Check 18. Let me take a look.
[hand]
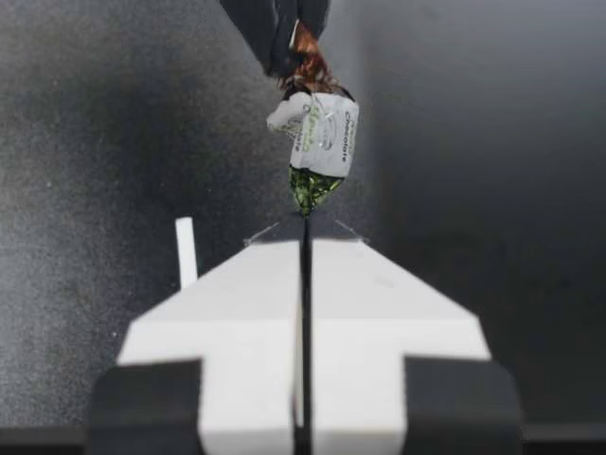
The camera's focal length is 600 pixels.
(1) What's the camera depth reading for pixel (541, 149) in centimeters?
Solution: 39.8 cm.
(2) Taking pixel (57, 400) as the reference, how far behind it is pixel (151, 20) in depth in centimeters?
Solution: 5.6 cm.
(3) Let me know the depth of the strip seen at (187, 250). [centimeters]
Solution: 32.7 cm.
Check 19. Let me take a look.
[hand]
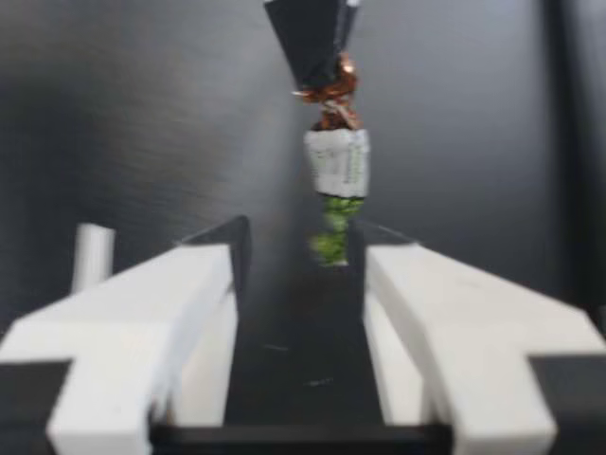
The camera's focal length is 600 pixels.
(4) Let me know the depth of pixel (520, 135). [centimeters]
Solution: 50.4 cm.
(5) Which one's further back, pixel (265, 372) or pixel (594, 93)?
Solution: Pixel (594, 93).
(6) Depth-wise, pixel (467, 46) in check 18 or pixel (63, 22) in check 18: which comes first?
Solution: Pixel (63, 22) in check 18.
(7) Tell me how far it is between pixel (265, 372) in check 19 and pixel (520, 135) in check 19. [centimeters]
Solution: 30.3 cm.
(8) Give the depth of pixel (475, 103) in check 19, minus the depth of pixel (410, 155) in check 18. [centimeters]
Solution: 11.6 cm.
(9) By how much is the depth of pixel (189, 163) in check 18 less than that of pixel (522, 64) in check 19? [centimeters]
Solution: 18.8 cm.
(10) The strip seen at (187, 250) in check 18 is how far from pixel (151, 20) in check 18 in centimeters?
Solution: 13.9 cm.
